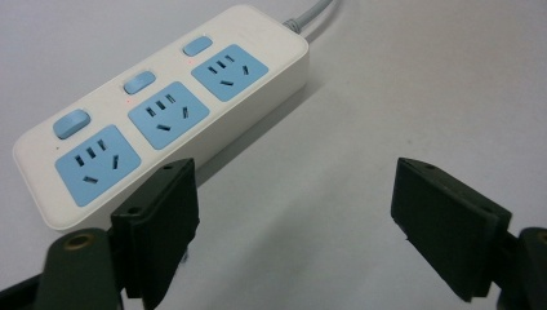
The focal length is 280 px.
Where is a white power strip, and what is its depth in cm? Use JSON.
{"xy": [173, 109], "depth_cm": 15.2}
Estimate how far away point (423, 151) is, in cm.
16.4
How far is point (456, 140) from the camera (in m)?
0.166
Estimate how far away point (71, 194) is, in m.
0.132
